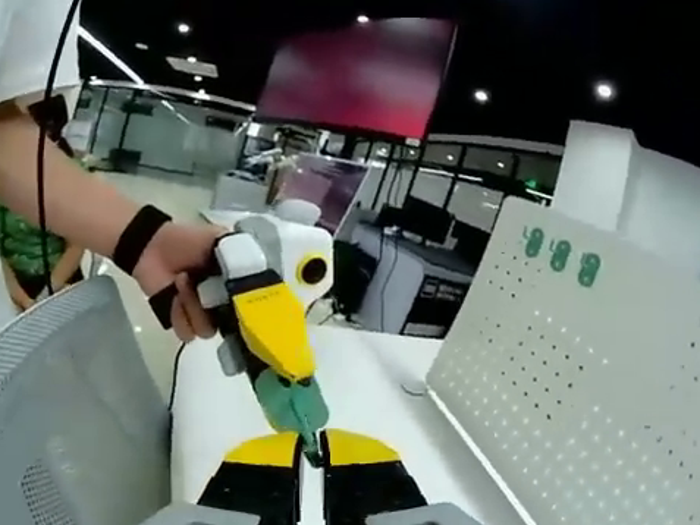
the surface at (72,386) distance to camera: 15 cm
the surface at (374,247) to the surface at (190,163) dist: 413 cm
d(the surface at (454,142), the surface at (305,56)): 441 cm
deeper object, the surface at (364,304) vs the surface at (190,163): the surface at (190,163)
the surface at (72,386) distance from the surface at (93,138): 654 cm
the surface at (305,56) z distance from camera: 78 cm
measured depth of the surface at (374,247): 279 cm
